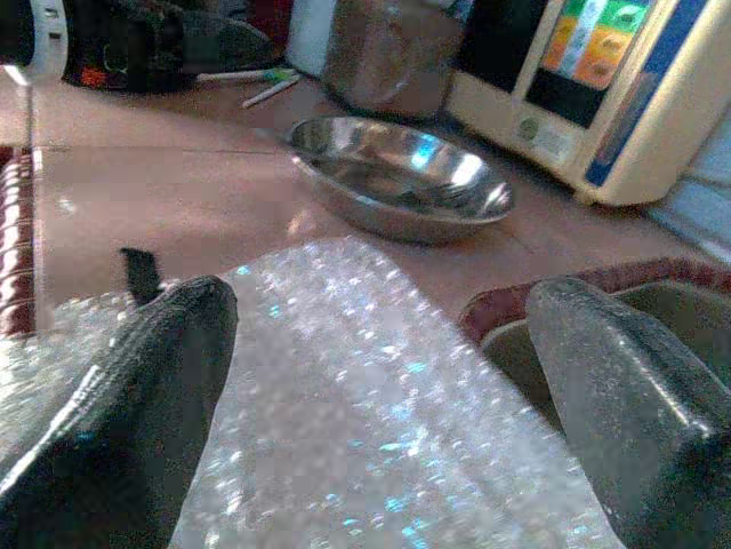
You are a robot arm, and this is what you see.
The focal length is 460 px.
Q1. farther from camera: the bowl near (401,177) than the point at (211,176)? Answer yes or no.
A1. Yes

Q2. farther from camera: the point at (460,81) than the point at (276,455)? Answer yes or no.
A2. Yes

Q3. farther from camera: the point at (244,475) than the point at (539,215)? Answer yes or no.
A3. No

